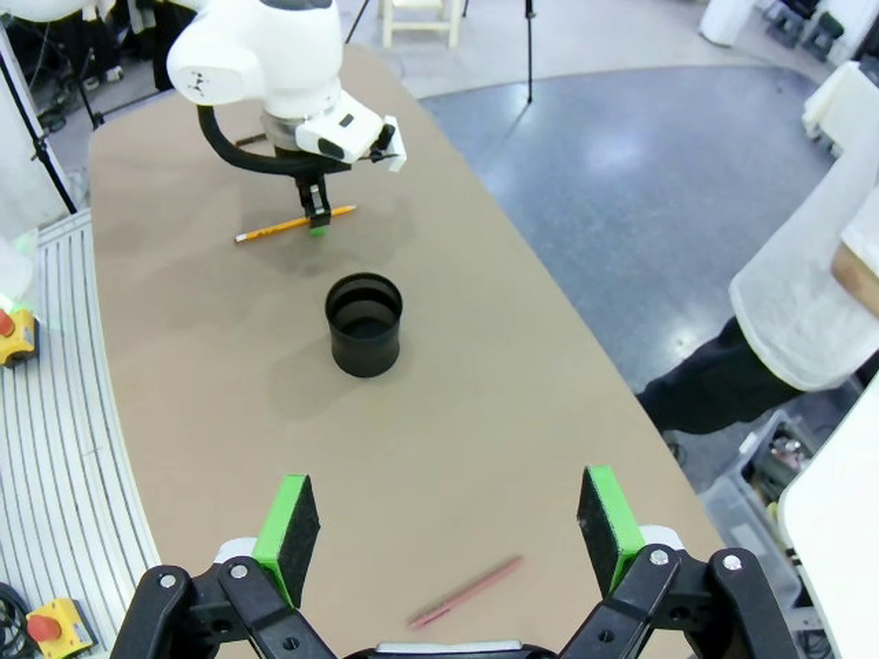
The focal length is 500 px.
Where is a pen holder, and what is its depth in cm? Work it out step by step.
Location: (364, 305)
Edges: (363, 273), (363, 376)
Size in the image = 376 - 273 = 103 px
True size ≈ 12.0 cm
Depth = focal length · true size / size in the image = 500 · 12.0 / 103 = 58.3 cm
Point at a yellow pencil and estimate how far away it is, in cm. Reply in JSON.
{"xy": [344, 209], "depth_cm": 69.4}
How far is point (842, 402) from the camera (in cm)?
176.9
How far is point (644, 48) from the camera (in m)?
2.992
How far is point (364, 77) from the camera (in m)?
0.864
